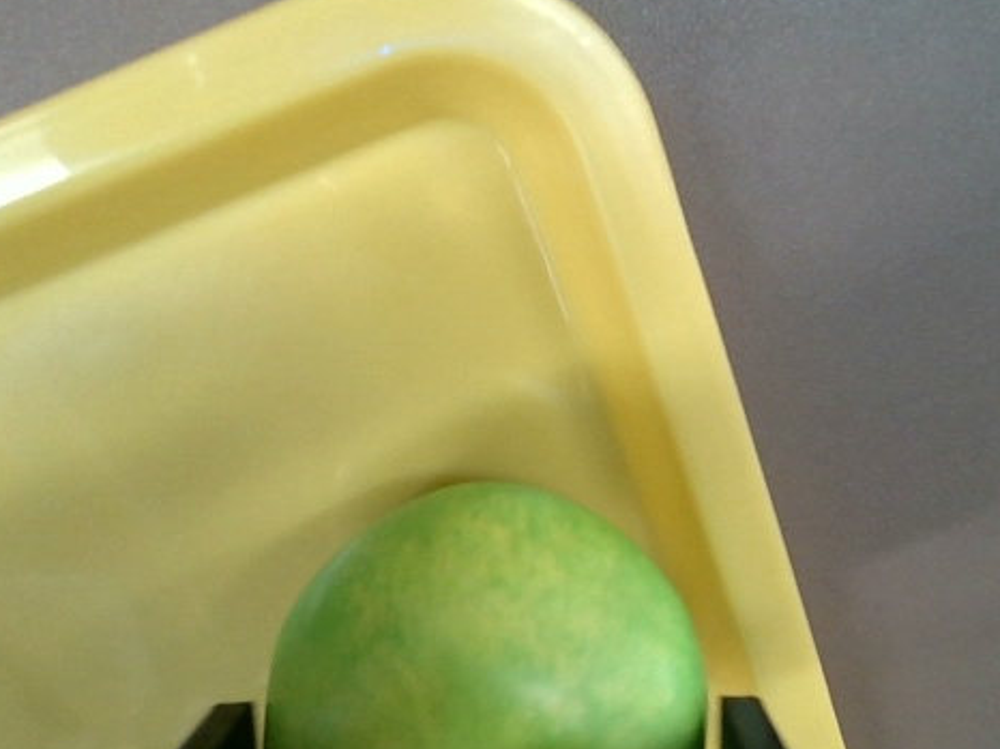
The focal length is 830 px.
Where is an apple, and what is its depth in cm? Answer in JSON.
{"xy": [488, 705], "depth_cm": 12.7}
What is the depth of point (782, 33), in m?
0.161
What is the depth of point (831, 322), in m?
0.182
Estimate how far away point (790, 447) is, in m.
0.192
